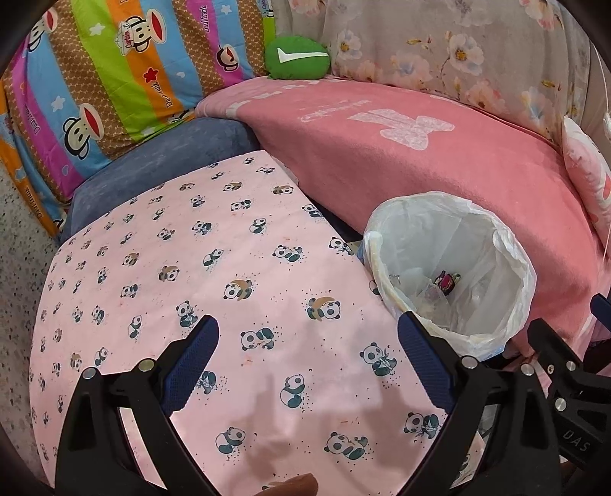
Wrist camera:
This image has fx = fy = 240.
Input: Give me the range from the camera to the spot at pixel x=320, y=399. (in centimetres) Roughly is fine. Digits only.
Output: 18
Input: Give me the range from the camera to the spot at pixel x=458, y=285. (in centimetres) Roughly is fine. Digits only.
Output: 39
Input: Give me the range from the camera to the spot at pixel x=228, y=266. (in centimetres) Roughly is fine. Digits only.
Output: 29
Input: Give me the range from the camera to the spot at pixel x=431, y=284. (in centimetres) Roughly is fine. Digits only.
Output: 42
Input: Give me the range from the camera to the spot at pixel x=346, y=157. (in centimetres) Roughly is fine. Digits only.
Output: 48
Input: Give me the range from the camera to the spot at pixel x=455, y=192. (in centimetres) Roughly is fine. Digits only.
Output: 34
